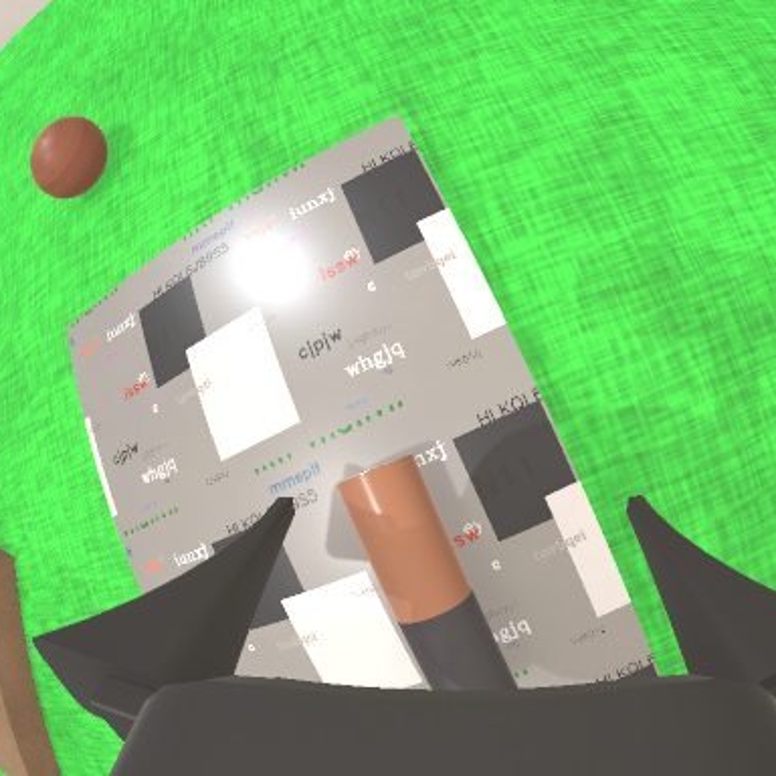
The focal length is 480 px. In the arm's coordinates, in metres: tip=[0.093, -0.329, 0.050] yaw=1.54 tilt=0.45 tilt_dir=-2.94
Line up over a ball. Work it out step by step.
Ball: at (69, 156)
Spot straight below the gripper: (468, 496)
Error right in the picture ≈ -0.167 m
Error up in the picture ≈ 0.128 m
Picture right, in the arm's axes = (cos(yaw), sin(yaw)) = (cos(1.54), sin(1.54)) = (0.031, 1.000)
Picture up, in the arm's axes = (-sin(yaw), cos(yaw)) = (-1.000, 0.031)
Move = error right × picture right + error up × picture up = -0.167 × (0.031, 1.000) + 0.128 × (-1.000, 0.031) = (-0.133, -0.163) m
Goal = tip + move = (0.093, -0.329) + (-0.133, -0.163) = (-0.040, -0.492) m
Distance to move = √((-0.133)² + (-0.163)²) = 0.210 m
Lined up to begin with (within 0.02 m)? 0.210 ≥ 0.02, so no
